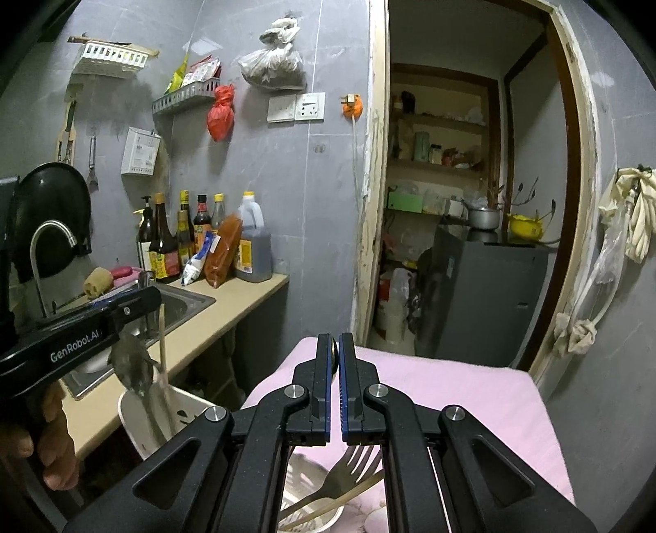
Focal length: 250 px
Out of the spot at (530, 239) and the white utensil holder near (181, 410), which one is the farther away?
the spot at (530, 239)
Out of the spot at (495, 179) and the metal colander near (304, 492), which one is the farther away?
the spot at (495, 179)
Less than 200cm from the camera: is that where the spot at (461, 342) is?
yes
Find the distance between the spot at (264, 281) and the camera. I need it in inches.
28.2in
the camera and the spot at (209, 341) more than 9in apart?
yes
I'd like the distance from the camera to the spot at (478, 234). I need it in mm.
1120mm
